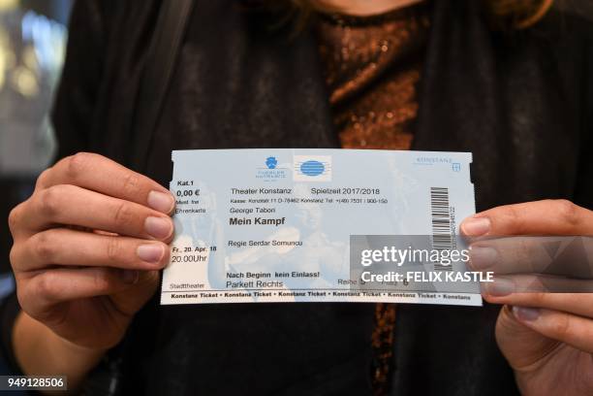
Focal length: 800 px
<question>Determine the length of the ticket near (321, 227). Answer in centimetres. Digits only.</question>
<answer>14.3</answer>
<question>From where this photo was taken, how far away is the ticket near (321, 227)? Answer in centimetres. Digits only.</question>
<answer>38.5</answer>
